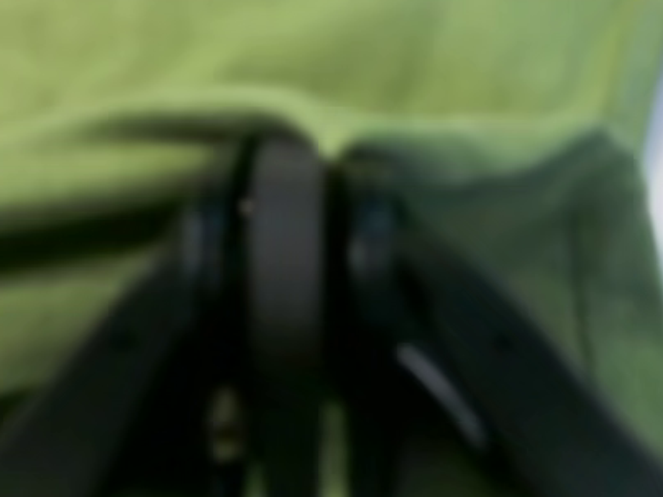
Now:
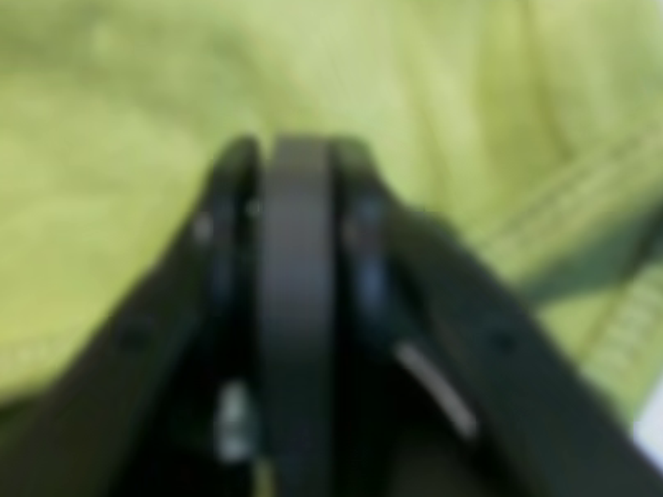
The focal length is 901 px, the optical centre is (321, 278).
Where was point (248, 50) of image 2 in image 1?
out of view
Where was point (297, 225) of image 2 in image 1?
moved
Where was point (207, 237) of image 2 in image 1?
on the gripper
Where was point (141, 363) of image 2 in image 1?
on the gripper
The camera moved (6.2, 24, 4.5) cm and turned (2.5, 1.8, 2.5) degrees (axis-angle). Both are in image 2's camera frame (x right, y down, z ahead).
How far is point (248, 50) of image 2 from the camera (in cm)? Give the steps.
Match in image 1: out of view, so can't triangulate
Depth ≈ 12.9 cm
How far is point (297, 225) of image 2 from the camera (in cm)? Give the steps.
Match in image 1: it moved, so can't triangulate
Depth ≈ 9.7 cm
